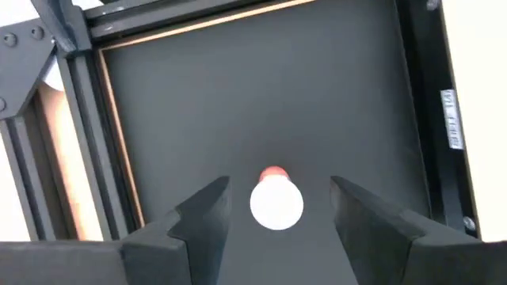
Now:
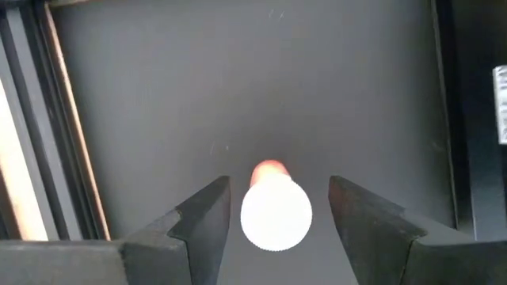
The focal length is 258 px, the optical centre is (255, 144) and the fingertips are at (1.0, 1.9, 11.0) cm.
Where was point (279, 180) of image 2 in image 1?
[278, 178]
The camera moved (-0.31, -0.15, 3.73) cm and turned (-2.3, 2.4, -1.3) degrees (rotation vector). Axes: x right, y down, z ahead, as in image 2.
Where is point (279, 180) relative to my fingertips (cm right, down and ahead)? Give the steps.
Match in image 1: (278, 178)
Lens distortion: small
Without the rotation = (278, 178) rotated by (2.3, -2.4, 1.3) degrees = (266, 168)
Shift in x = 266 - 279 = -13 px
Pixels from centre = 266 - 255 = 11 px
Depth = (focal length × move right - pixels from centre × move ahead) / shift = (258 × (-0.31) - 11 × 3.73) / (-13) = (-79.98 - 41.03) / (-13) = -121.01 / (-13) = 9.3 cm
Right of the camera = (x - centre x) × depth / focal length = (279 - 255) × 9.3 / 258 = 0.9 cm
Down from the camera = (y - centre y) × depth / focal length = (180 - 144) × 9.3 / 258 = 1.3 cm
Offset = (right, down, depth) - fingertips = (0.9, 1.3, 9.3) - (1.0, 1.9, 11.0) = (-0.1, -0.6, -1.7) cm
Between the fingers? maybe
